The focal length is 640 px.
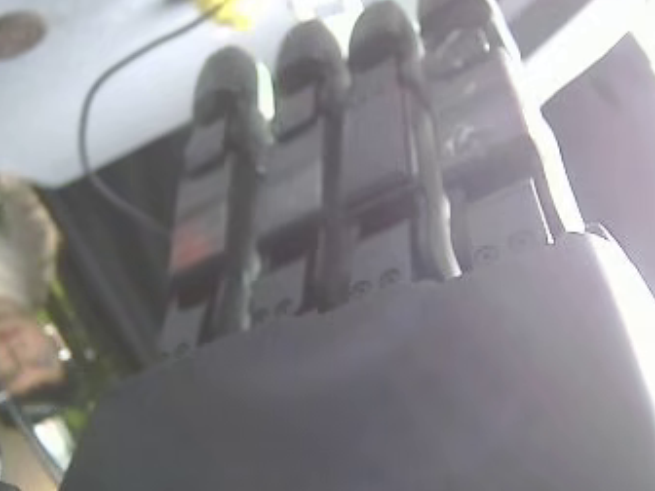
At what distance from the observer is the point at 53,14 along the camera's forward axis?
0.375 metres

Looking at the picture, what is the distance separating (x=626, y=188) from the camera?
74.4 cm

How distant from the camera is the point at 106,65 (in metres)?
0.481

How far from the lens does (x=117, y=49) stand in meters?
0.467

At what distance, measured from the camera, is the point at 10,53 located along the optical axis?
0.376 metres
